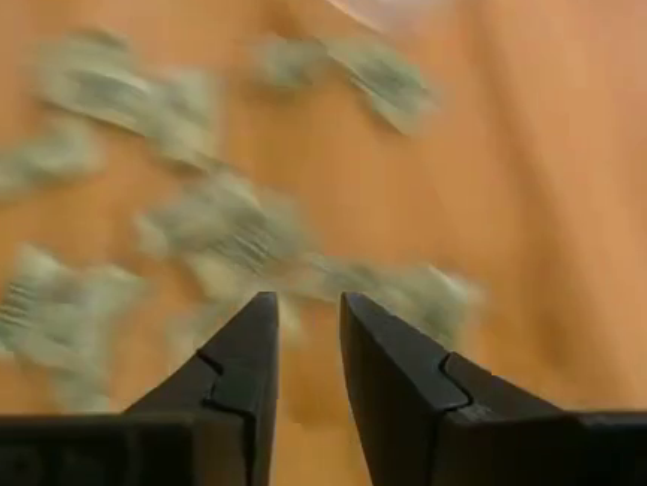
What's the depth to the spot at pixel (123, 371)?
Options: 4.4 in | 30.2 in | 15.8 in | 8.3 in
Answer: 8.3 in
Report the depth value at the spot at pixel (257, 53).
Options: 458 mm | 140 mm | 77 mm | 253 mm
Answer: 253 mm
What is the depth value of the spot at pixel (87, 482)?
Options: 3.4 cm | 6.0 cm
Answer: 3.4 cm
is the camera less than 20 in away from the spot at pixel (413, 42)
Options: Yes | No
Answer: Yes
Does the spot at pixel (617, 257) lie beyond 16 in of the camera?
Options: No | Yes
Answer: No
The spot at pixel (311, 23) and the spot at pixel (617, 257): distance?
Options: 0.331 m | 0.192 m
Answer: 0.192 m
